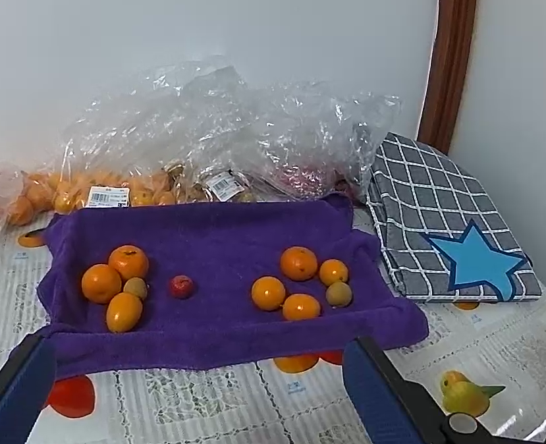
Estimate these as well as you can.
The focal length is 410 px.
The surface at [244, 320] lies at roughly 39.1 cm from the camera.
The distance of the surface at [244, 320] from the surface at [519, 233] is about 56.7 cm.
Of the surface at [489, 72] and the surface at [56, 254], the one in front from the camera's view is the surface at [56, 254].
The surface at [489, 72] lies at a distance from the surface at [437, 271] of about 44.9 cm.
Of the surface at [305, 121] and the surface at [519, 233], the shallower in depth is the surface at [305, 121].
